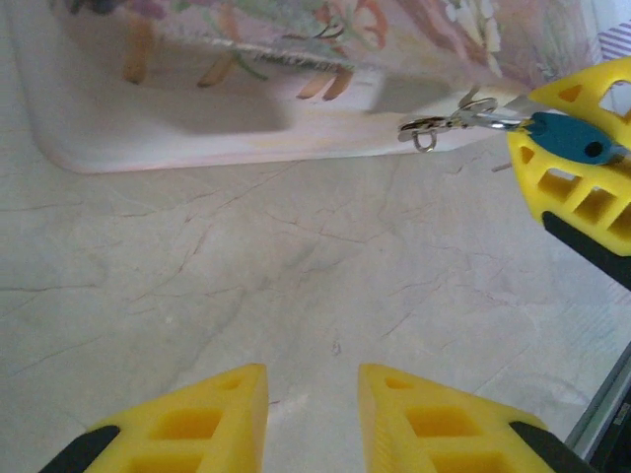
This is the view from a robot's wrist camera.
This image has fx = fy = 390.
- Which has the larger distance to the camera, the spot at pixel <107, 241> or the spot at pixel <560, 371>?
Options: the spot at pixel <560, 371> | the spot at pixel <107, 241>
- the spot at pixel <560, 371>
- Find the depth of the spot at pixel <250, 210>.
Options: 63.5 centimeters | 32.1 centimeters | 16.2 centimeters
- 16.2 centimeters
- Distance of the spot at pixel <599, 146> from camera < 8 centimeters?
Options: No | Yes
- No
